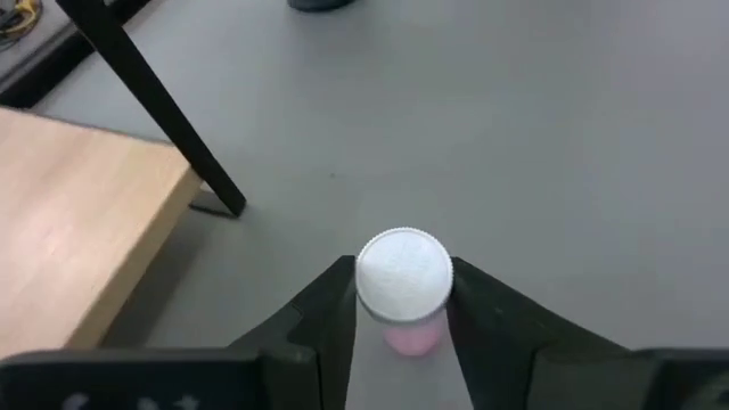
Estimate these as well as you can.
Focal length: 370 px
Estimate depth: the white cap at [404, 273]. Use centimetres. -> approximately 9.3 cm
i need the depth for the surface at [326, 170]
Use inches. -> approximately 8.1 in
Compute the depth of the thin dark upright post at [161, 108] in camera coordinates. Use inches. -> approximately 5.1 in
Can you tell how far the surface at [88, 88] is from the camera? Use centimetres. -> approximately 26.9 cm
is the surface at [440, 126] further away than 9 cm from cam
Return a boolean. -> true
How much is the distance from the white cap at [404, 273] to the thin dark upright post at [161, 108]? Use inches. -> approximately 4.1 in
